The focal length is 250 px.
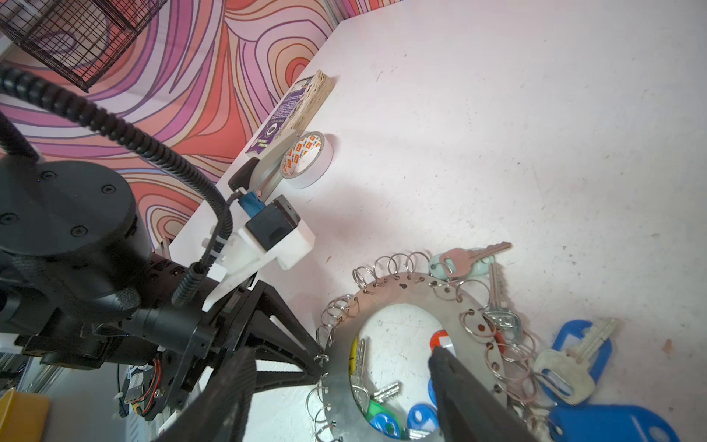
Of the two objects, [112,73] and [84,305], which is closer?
[84,305]

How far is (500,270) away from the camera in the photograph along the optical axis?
0.188 metres

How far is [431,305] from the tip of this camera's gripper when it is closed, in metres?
0.134

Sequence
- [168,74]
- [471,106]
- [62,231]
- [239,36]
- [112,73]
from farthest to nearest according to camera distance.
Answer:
1. [239,36]
2. [168,74]
3. [112,73]
4. [471,106]
5. [62,231]

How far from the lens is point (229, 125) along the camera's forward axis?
632mm

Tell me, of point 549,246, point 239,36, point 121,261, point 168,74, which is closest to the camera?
point 121,261

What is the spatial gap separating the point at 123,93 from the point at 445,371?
690 millimetres

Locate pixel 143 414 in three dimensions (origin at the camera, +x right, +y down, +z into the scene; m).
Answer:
(-0.251, 0.234, 0.316)

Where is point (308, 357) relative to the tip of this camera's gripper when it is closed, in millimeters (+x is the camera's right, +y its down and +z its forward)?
(-24, 55, 110)

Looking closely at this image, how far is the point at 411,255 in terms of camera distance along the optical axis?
23.4 cm

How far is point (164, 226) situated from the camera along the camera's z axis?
24.10 inches

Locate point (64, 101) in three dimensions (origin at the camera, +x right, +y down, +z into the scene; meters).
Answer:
(-0.082, -0.033, 0.074)

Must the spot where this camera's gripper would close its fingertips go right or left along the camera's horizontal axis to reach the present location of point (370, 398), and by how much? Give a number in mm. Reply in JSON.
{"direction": "right", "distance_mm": 26}

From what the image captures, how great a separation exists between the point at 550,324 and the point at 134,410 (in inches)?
19.60

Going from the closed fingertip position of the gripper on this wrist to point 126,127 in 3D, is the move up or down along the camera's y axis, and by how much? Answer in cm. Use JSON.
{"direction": "up", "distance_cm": 8.1}

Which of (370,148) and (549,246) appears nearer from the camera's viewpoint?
(549,246)

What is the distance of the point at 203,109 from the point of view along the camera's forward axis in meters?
0.588

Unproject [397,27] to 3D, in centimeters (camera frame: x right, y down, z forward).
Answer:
(11.2, -34.8, 47.7)

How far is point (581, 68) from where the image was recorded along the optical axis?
0.230m

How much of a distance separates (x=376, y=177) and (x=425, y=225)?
96 mm

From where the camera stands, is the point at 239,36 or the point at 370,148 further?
the point at 239,36

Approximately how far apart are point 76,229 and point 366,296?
206 millimetres

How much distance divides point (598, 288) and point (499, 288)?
53 mm

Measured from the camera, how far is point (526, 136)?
22.8 cm

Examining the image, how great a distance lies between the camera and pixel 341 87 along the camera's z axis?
0.482 m

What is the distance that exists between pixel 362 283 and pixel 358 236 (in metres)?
0.053

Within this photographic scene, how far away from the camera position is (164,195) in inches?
23.40
